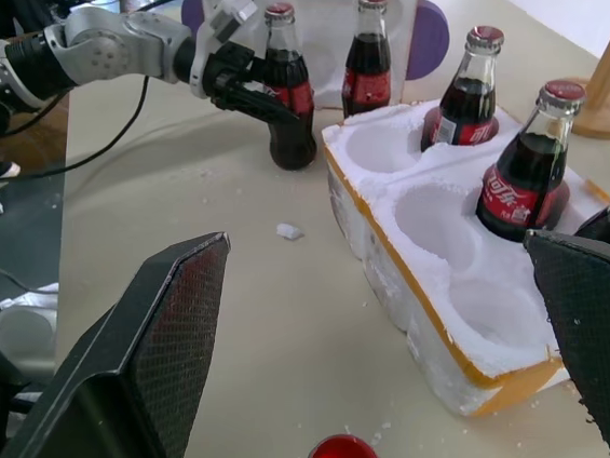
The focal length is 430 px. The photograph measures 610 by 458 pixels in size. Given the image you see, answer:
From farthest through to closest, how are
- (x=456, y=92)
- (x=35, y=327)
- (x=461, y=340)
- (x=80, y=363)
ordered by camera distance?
(x=35, y=327), (x=456, y=92), (x=461, y=340), (x=80, y=363)

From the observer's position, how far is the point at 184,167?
0.517 meters

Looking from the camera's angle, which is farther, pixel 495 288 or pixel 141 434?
pixel 495 288

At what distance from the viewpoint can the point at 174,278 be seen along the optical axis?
72 millimetres

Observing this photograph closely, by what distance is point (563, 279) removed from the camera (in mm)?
86

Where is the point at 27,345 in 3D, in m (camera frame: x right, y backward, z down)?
(-0.320, -0.493, 0.134)

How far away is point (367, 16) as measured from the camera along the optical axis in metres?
0.413

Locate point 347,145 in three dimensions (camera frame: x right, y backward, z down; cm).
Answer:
(3.8, -37.6, -7.4)

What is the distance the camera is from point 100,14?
1.329ft

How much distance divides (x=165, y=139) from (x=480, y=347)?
458mm

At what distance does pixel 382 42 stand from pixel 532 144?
207 mm

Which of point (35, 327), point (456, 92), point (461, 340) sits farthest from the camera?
point (35, 327)

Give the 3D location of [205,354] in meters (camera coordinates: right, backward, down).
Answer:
(-0.020, -0.086, 0.025)

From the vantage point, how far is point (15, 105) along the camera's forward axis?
0.415 m

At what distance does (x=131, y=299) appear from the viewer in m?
0.069

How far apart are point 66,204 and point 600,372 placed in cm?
52.4

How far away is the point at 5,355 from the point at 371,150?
1.485 feet

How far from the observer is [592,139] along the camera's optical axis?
519 mm

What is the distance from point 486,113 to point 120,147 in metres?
0.436

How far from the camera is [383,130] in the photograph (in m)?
0.393

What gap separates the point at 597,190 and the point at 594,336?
29.2cm

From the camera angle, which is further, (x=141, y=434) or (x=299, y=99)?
(x=299, y=99)

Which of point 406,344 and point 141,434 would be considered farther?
point 406,344
